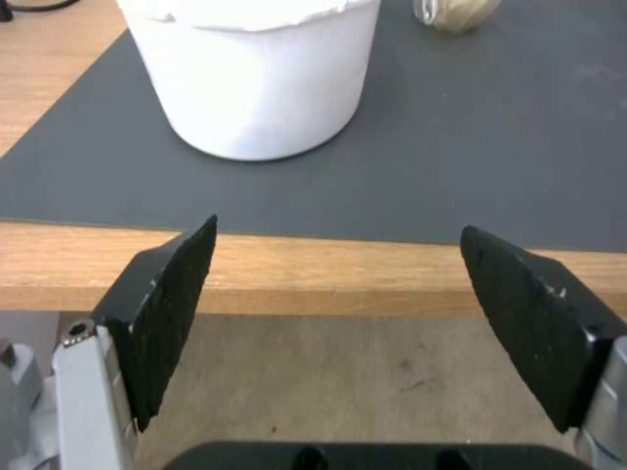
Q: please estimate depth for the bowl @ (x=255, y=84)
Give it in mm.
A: 213 mm or so.
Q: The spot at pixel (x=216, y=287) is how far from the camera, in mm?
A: Approximately 199 mm.
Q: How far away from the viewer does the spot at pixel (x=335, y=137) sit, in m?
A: 0.289 m or so.
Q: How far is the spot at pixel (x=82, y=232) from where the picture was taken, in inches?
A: I'd estimate 8.8 in.
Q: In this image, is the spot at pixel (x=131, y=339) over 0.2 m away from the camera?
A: no
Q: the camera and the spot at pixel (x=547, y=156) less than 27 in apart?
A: yes
